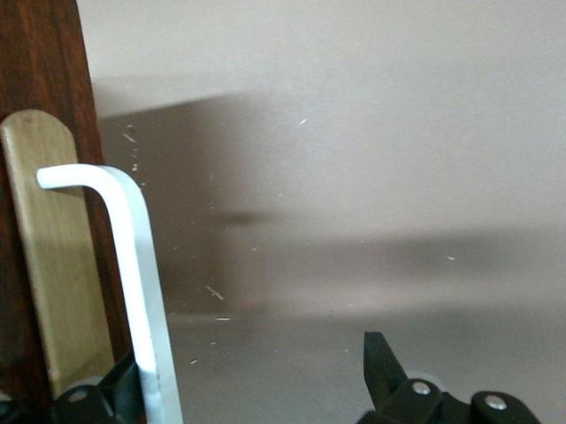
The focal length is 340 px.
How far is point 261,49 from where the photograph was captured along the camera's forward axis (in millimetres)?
246

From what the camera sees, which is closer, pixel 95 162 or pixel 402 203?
pixel 95 162

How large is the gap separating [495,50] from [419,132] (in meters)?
0.067

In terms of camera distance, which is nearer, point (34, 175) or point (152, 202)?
point (34, 175)

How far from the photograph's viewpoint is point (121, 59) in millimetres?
268

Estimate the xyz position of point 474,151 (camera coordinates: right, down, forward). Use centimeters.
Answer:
(12.7, -4.3, 22.8)

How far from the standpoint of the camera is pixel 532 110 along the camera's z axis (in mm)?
219

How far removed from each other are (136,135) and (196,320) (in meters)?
0.158

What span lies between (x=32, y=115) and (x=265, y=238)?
16.6 cm

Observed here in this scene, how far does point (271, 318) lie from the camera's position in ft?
0.887

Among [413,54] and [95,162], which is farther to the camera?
[413,54]

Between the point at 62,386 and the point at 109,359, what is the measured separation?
0.019 meters

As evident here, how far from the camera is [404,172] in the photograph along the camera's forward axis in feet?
0.783

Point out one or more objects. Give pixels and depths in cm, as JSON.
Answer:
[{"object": "white U-shaped bar handle", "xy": [133, 283], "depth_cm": 11.3}]

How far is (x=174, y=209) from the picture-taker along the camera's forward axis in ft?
0.900

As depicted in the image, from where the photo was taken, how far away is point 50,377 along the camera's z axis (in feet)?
0.404

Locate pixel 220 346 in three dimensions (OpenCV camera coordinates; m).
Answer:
(-0.054, 0.108, 0.282)

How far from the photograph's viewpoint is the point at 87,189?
0.147m
